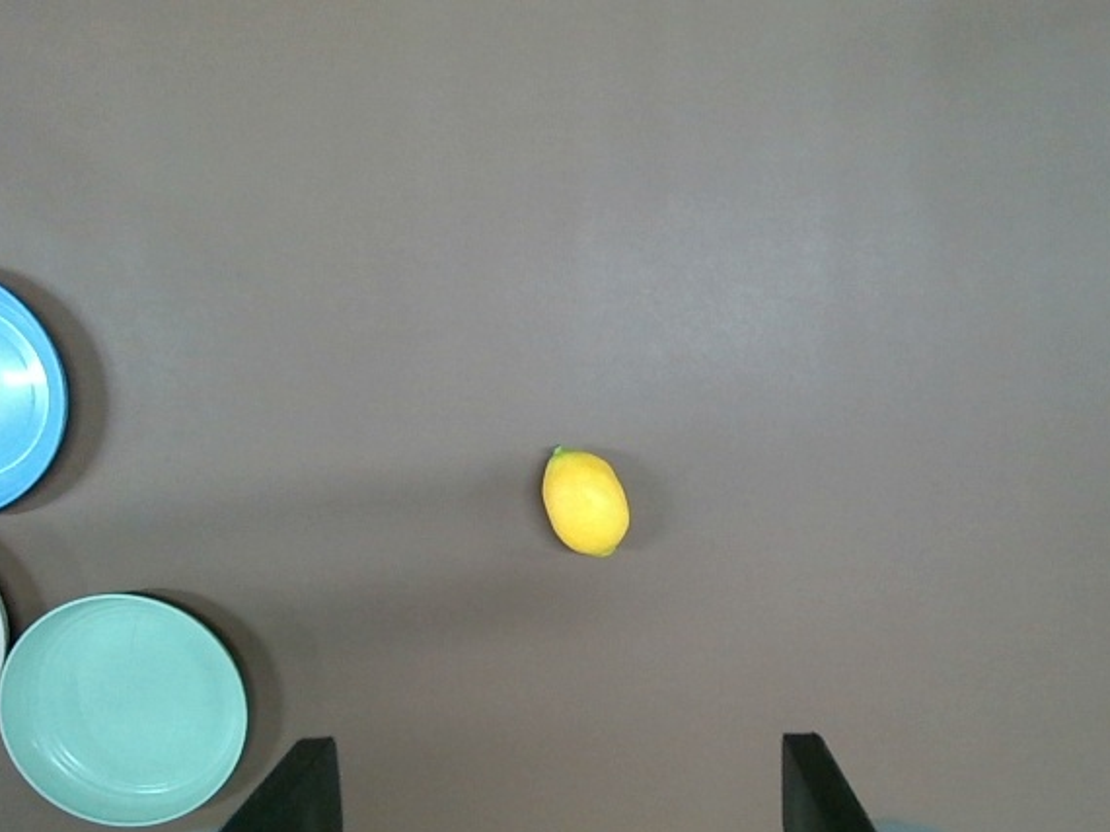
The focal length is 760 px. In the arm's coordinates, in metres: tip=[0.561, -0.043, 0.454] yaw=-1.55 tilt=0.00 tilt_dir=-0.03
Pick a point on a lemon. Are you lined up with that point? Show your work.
Lemon: pixel (583, 495)
Spot straight below the gripper: (592, 489)
Error right in the image ≈ -0.008 m
Error up in the image ≈ -0.005 m
Image right, in the arm's axes = (cos(yaw), sin(yaw)) = (cos(-1.55), sin(-1.55)) = (0.021, -1.000)
Image up, in the arm's axes = (-sin(yaw), cos(yaw)) = (1.000, 0.021)
Move = error right · image right + error up · image up = -0.008 · (0.021, -1.000) + (-0.005) · (1.000, 0.021) = (-0.005, 0.008) m
Target = tip + move = (0.561, -0.043) + (-0.005, 0.008) = (0.556, -0.035) m
Distance to move = √((-0.005)² + 0.008²) = 0.009 m
Lined up (within 0.02 m)? 0.009 < 0.02, so yes
